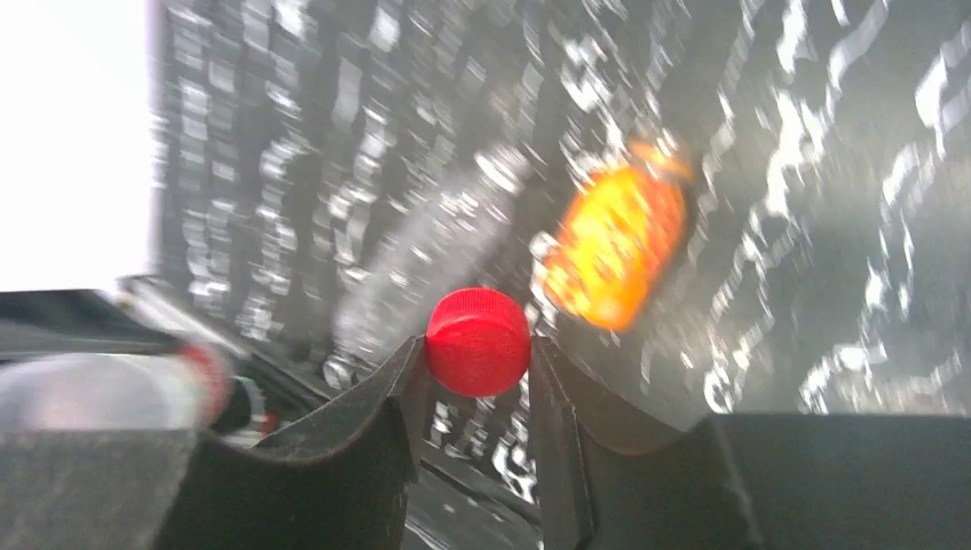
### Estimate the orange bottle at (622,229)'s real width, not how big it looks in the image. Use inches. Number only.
2.5

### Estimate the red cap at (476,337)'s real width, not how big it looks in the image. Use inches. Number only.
1.1

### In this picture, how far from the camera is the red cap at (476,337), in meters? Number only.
0.138

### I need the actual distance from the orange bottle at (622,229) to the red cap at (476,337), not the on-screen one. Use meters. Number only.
0.164

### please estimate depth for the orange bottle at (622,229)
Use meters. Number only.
0.275

